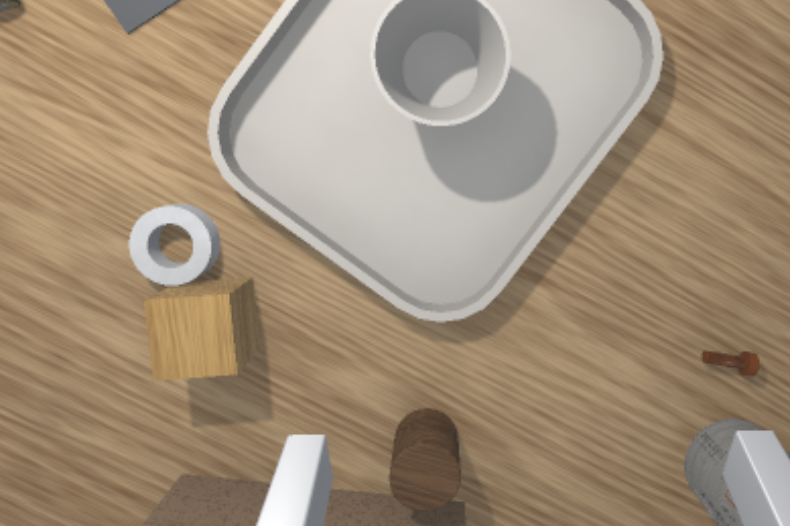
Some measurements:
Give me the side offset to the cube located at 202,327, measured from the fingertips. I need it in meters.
left: 0.19 m
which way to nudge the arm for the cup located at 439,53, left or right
left
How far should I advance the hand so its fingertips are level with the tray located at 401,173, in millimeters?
332 mm
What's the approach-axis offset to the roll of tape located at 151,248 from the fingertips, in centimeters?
29 cm
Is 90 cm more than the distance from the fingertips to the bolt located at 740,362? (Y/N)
Y
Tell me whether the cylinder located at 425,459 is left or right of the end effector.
left
